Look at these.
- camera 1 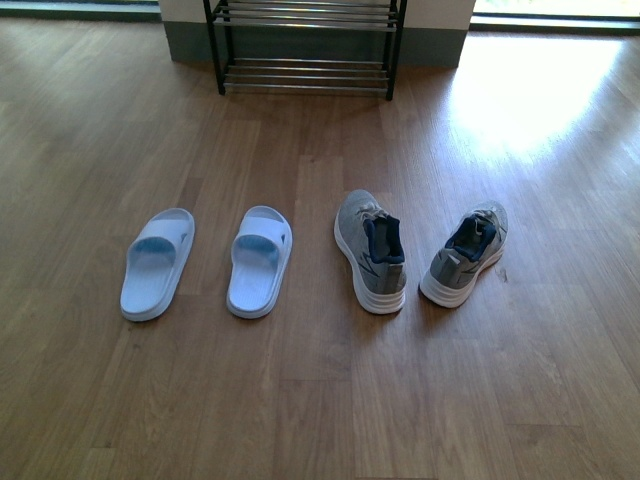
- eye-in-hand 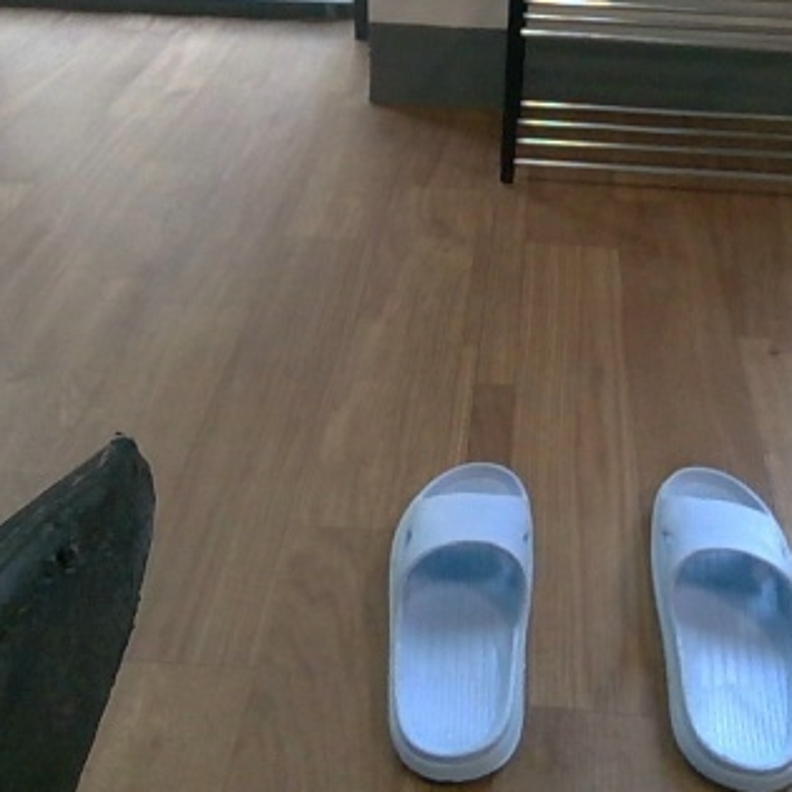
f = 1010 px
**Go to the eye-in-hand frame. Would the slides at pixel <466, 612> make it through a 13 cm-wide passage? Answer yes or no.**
Yes

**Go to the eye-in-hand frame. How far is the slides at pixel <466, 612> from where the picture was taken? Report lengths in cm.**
67.1 cm or so.

